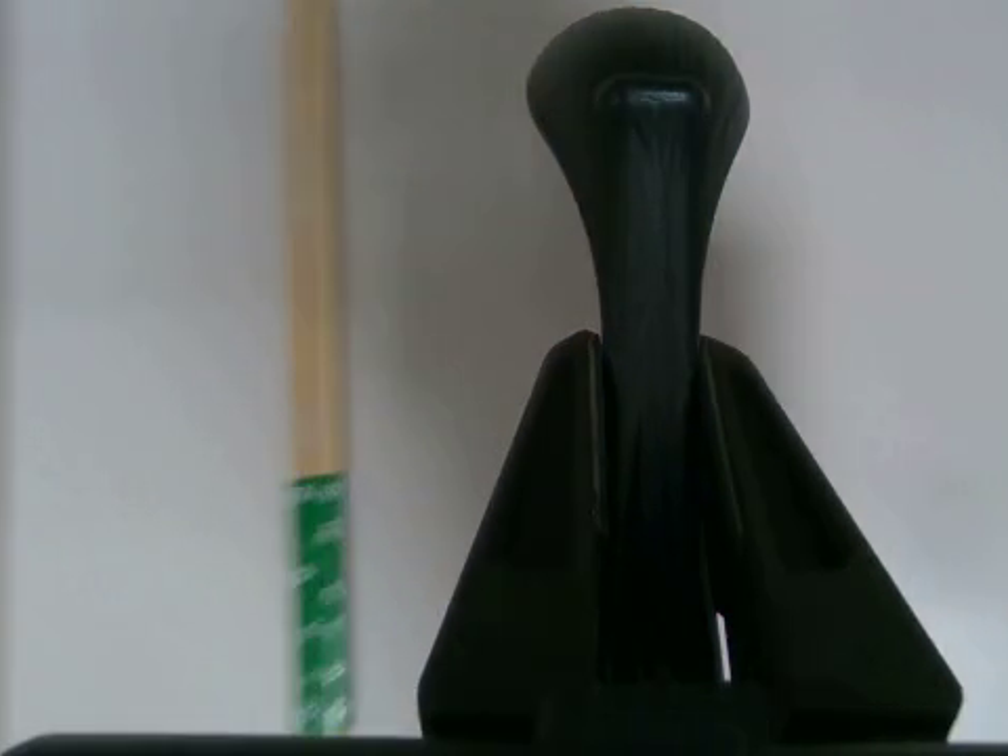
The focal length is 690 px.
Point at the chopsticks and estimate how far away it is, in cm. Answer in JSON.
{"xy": [313, 316], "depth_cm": 17.8}
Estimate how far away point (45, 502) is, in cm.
18.2
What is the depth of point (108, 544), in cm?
18.3
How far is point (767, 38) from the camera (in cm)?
17.9
